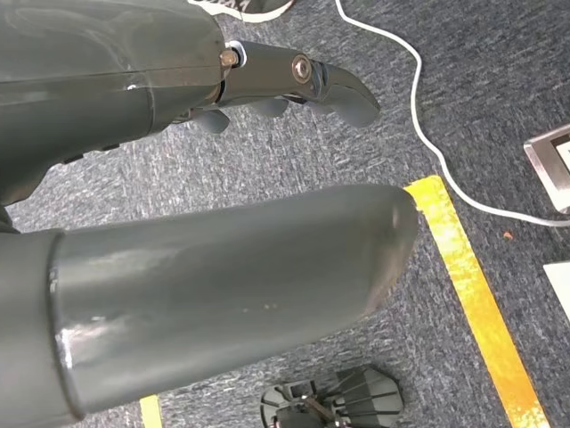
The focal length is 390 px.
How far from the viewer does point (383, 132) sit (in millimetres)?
760

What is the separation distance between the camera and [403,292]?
2.268 feet

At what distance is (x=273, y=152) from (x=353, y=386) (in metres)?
0.504

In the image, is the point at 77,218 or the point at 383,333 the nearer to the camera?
the point at 383,333

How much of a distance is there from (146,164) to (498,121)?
850 mm

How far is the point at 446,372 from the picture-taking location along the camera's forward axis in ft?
2.094

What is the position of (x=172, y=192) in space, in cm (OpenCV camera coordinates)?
(-29.5, -5.7, 99.9)

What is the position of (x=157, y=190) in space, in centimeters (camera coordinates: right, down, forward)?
(-34.5, -6.4, 102.6)

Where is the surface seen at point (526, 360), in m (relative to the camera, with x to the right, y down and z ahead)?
(0.368, 0.223, 0.598)

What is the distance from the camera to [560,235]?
61.0cm

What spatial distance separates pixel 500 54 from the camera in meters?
0.698

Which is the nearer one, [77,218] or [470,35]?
[470,35]

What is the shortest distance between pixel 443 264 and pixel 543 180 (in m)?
0.202

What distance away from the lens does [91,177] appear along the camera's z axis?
1178 mm

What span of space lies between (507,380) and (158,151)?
930 millimetres

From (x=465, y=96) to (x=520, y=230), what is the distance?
255 mm

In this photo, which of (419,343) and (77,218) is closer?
(419,343)

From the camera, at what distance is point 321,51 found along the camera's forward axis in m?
0.864

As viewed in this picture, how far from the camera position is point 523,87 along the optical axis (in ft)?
2.195

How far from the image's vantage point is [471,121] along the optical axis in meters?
0.695

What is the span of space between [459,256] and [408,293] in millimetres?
106
